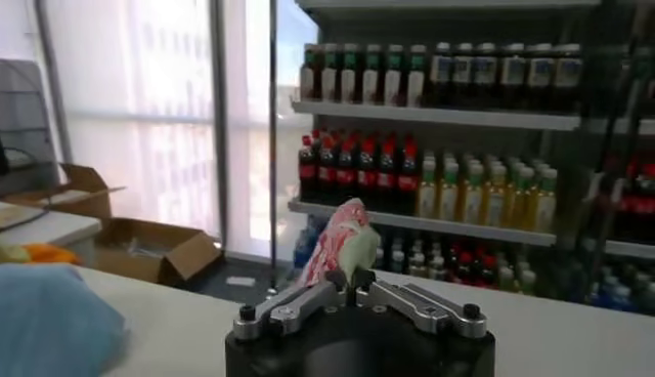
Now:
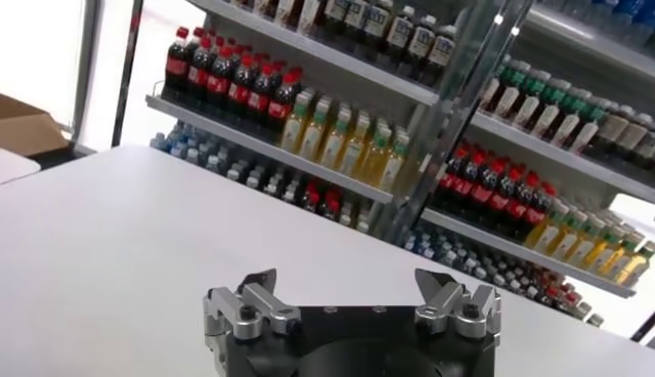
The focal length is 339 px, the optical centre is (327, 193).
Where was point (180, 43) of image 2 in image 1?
[306, 150]
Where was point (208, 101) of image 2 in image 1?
[341, 193]
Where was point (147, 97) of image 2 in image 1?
[289, 204]
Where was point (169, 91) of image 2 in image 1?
[305, 194]
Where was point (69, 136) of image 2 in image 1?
[219, 246]
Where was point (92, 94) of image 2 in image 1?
[231, 205]
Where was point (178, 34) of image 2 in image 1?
[304, 143]
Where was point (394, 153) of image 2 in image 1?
[543, 190]
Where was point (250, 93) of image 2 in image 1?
[378, 175]
